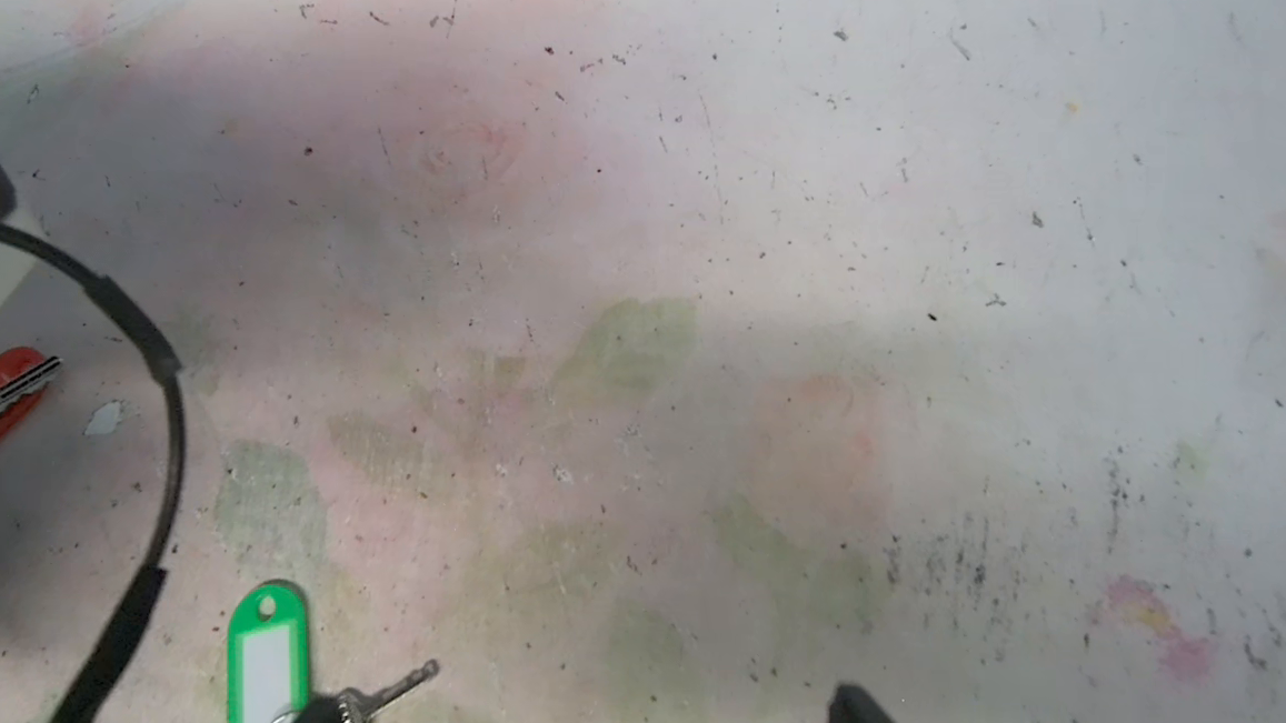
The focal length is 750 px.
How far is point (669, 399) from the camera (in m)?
0.230
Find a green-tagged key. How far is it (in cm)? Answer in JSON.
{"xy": [267, 682], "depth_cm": 20.5}
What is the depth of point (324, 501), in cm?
22.5
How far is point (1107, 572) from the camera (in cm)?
20.4
